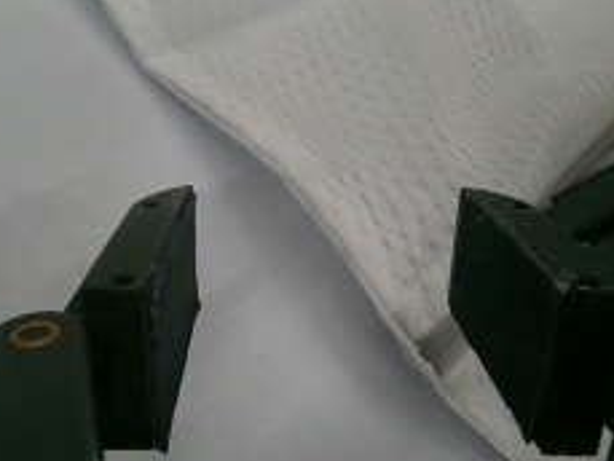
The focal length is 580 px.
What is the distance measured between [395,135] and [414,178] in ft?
0.056

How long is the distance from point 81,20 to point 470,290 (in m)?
0.137

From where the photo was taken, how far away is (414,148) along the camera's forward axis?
0.613 ft

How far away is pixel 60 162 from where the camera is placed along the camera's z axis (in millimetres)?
149

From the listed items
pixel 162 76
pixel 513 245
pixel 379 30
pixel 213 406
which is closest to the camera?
pixel 513 245

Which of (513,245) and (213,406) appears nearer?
(513,245)

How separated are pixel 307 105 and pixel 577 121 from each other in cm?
10.4

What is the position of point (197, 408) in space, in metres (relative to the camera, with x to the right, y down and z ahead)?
(-0.026, 0.043, 0.138)

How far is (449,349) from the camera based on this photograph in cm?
16.2

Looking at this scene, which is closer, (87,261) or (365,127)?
(87,261)

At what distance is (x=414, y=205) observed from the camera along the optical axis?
0.570 ft

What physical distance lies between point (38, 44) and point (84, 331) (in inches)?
4.80

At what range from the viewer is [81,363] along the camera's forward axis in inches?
2.49

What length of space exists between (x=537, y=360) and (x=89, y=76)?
138 millimetres

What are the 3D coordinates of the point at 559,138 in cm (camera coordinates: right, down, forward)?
(8.8, -3.3, 21.0)

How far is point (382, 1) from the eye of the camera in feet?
0.703

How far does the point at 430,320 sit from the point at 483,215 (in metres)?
0.069

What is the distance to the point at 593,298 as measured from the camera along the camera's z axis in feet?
0.241

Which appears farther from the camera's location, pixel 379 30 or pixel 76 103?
pixel 379 30

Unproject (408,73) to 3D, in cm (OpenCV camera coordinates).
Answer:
(3.5, -5.4, 20.4)

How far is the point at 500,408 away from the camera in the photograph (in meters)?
0.163

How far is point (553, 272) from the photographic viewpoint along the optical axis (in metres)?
0.077

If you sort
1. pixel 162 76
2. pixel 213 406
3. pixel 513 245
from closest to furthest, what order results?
pixel 513 245 → pixel 213 406 → pixel 162 76
